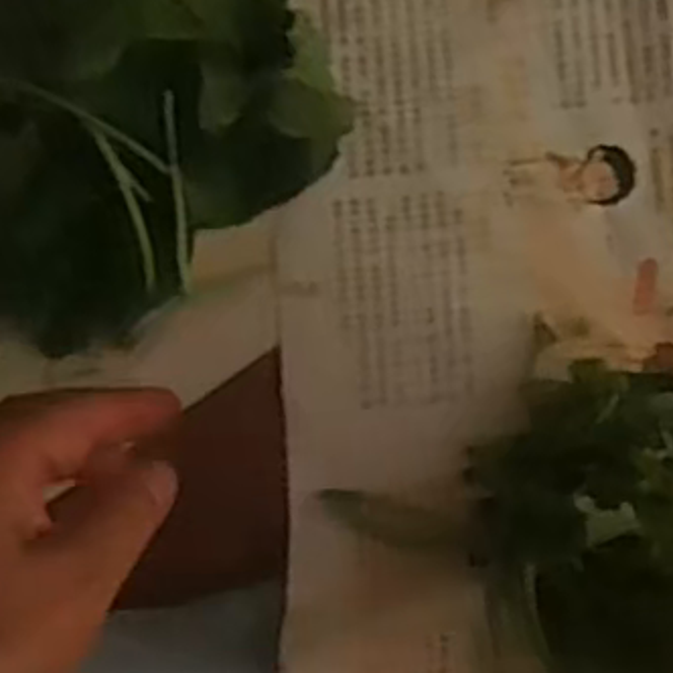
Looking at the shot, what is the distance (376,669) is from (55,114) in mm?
251

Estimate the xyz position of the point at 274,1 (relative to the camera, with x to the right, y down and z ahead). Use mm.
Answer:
(-25, -137, 514)

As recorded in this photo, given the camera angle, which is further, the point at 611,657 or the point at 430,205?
the point at 430,205

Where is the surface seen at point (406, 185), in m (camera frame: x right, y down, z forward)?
(0.030, -0.062, 0.501)

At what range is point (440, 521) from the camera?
1.499 ft

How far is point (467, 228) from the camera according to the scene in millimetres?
493

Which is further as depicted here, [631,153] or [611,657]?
[631,153]

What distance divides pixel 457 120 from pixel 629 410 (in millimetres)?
145

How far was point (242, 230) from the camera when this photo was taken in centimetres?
50.8

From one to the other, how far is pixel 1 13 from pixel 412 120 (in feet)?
0.552

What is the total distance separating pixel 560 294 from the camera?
0.477 meters

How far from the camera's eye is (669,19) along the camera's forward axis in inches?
19.60

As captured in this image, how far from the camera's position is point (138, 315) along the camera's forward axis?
19.84 inches

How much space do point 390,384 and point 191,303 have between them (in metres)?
0.092

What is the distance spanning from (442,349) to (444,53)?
4.96 inches

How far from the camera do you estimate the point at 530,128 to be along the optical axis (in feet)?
1.634

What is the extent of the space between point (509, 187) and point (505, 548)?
0.149m

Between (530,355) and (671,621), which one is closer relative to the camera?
(671,621)

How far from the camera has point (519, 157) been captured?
1.626 feet

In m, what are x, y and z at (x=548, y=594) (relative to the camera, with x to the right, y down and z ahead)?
(0.077, 0.093, 0.418)

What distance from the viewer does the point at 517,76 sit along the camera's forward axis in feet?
1.654
